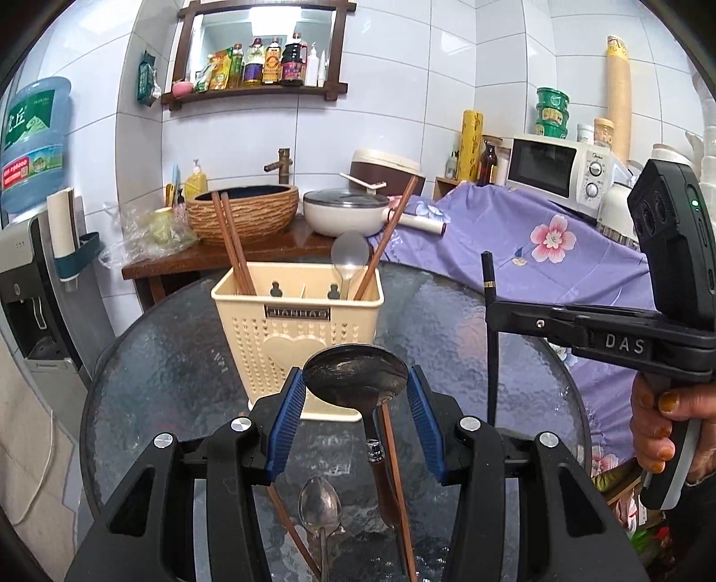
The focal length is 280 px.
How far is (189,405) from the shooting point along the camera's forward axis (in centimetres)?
27.7

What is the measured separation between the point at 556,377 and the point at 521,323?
331mm

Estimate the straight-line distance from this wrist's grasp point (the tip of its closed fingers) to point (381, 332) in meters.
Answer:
0.320

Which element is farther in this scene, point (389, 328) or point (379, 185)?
point (379, 185)

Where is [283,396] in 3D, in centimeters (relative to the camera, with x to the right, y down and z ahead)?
(-2.7, 3.5, 9.5)

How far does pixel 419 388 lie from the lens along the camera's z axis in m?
0.102

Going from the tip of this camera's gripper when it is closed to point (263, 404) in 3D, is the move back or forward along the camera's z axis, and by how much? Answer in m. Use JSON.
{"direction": "back", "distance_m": 0.040}

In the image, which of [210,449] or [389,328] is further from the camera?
[389,328]

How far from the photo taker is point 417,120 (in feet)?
3.549

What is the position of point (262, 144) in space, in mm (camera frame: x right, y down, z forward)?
(-394, -650, 959)

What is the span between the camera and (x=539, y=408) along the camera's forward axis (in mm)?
301

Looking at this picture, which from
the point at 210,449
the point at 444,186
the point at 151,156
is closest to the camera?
the point at 210,449

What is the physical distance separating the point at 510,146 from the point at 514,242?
487mm

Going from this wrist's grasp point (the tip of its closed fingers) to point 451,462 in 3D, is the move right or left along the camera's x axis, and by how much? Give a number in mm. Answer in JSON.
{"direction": "right", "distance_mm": 27}

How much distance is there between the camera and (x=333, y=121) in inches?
39.24

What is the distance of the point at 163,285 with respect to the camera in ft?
2.275

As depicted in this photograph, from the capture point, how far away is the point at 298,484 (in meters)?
0.217

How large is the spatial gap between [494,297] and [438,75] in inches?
55.51

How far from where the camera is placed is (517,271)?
0.721 m

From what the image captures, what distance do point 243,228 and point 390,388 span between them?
29.08 inches

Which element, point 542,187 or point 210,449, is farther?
point 542,187

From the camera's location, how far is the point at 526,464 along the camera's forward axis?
61 millimetres

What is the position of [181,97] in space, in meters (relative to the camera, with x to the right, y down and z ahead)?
(-0.679, -0.785, 0.668)

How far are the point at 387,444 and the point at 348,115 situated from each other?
1210 millimetres

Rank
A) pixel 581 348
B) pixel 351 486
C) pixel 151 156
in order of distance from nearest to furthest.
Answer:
pixel 581 348, pixel 351 486, pixel 151 156

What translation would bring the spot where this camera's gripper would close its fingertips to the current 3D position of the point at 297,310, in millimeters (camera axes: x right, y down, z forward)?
(-46, -28, 80)

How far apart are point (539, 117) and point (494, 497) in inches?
49.16
